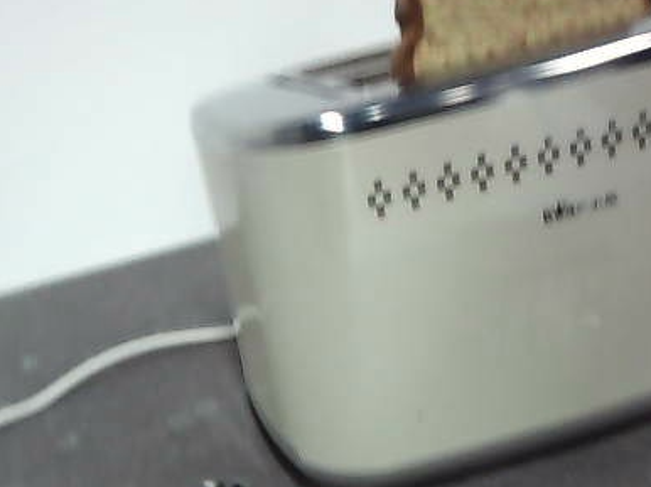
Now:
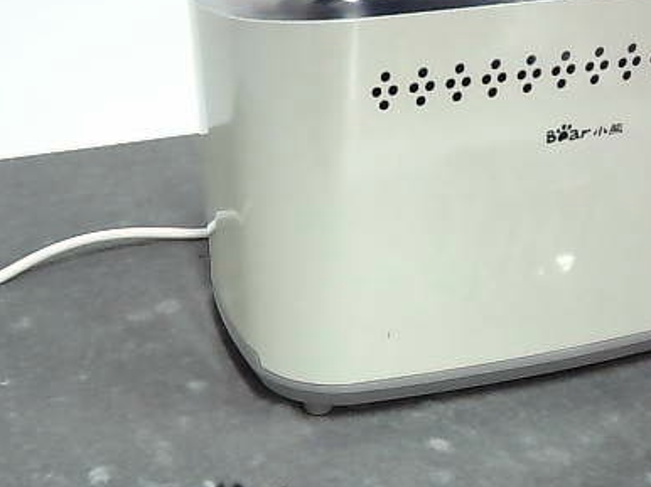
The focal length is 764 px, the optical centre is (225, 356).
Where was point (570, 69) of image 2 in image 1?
[555, 154]
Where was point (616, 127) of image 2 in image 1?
[610, 199]
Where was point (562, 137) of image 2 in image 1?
[558, 215]
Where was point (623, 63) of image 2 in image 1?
[606, 140]
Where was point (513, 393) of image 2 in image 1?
[556, 459]
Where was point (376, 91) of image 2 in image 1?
[371, 199]
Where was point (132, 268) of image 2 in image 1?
[169, 374]
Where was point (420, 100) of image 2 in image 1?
[414, 201]
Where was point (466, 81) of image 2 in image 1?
[455, 179]
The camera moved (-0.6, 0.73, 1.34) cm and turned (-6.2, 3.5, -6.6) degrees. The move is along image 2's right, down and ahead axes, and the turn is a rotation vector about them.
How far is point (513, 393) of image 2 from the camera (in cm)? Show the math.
In image 1: (556, 459)
Lens distortion: small
With the camera's turn undone = (556, 459) rotated by (6.2, -3.5, 6.6) degrees = (490, 408)
Disparity in x = 490 - 513 = -23 px
Pixels from centre = 490 - 225 = 265 px
Depth = (focal length * move right - pixels from centre * move ahead) / disparity = (764 * (-0.6) - 265 * 1.34) / (-23) = (-458.4 - 355.1) / (-23) = -813.5 / (-23) = 35.4 cm
